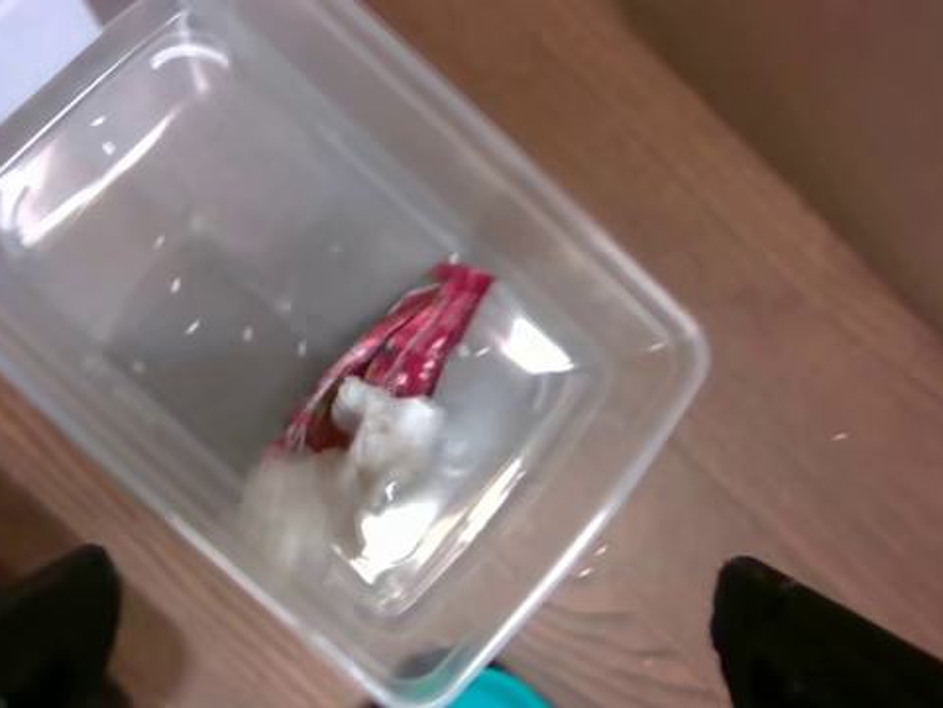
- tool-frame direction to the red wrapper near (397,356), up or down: Down.
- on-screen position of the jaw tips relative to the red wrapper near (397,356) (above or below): Below.
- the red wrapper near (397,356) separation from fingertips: 210 mm.
